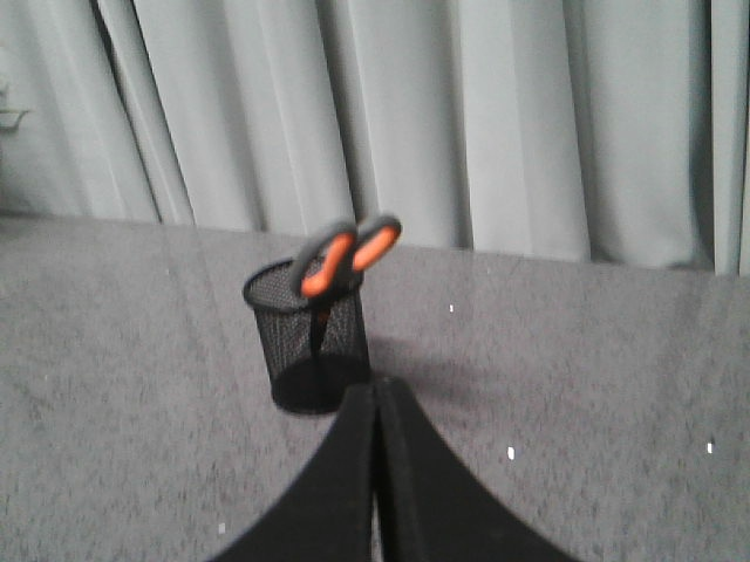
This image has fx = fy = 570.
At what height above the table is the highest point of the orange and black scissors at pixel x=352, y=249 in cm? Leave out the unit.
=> 15.5
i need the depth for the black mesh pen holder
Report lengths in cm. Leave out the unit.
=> 40.4
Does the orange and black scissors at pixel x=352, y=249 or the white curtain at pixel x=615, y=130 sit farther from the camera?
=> white curtain
